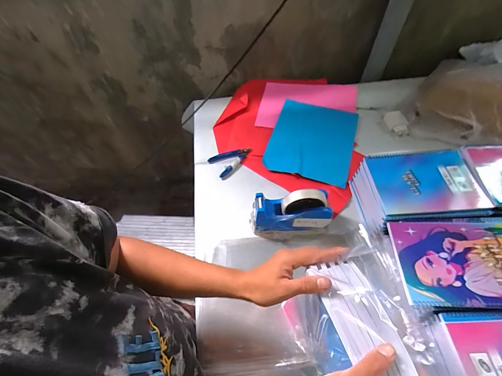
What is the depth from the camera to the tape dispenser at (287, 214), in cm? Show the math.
Edge pixels: (250, 220), (333, 212)
Physical span across the line of sight ≈ 17.0 cm
Apparent span = sqrt((333 - 250)^2 + (220 - 212)^2) = 83 px
Focal length ≈ 260 px
Depth = focal length * physical span / apparent span = 260 * 17.0 / 83 = 53.3 cm
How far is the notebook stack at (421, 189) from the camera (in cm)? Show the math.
Edge pixels: (353, 196), (472, 173)
Physical span across the line of sight ≈ 25.9 cm
Apparent span = sqrt((472 - 353)^2 + (196 - 173)^2) = 121 px
Depth = focal length * physical span / apparent span = 260 * 25.9 / 121 = 55.7 cm
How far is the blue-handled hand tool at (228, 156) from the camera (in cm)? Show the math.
Edge pixels: (219, 175), (251, 150)
Physical span across the line of sight ≈ 10.6 cm
Apparent span = sqrt((251 - 219)^2 + (175 - 150)^2) = 41 px
Depth = focal length * physical span / apparent span = 260 * 10.6 / 41 = 67.2 cm
